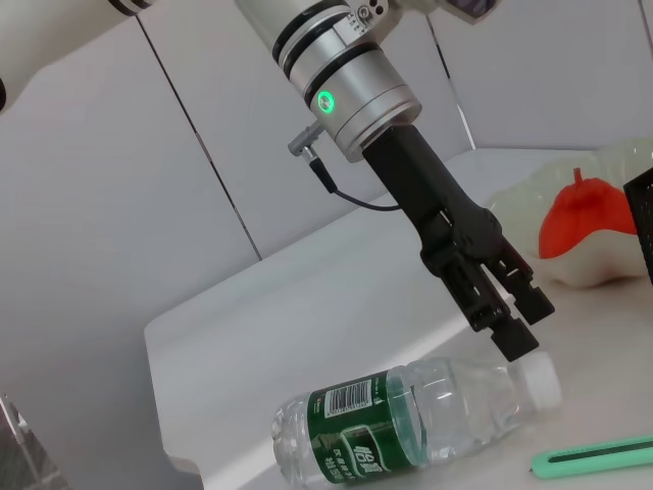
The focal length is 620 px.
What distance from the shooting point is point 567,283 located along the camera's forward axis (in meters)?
0.50

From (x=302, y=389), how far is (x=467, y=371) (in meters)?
0.21

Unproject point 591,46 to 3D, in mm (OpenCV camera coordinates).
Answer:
(295, -229, 714)

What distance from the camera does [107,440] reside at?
3.140 ft

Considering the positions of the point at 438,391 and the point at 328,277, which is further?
the point at 328,277

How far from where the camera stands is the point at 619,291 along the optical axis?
1.561ft

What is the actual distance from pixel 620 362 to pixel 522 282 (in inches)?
3.52

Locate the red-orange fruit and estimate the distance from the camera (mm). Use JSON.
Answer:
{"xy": [584, 216], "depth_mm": 487}

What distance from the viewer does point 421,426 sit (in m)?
0.36

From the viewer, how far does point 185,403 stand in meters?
0.61

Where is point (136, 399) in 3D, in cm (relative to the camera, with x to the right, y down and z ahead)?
(-30.3, 23.6, 95.7)

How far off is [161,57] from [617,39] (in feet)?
1.91

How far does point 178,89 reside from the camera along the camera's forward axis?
0.88 metres

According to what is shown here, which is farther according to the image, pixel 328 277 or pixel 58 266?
pixel 58 266

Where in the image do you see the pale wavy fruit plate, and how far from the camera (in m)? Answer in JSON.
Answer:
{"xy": [510, 209], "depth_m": 0.596}

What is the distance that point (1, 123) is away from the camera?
82.3 centimetres

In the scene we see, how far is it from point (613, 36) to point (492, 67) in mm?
232

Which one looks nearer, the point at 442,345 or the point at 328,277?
the point at 442,345

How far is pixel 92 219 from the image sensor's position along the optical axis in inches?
34.73
